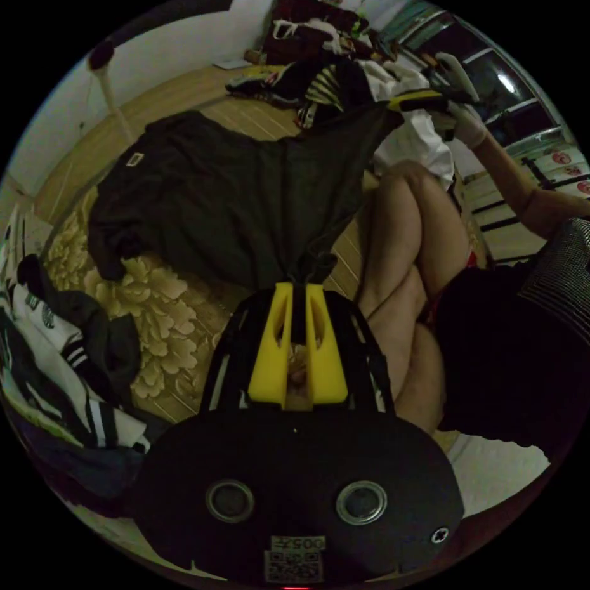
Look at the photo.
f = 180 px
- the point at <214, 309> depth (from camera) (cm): 44
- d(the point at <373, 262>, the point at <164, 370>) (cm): 71
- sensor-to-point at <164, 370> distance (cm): 39
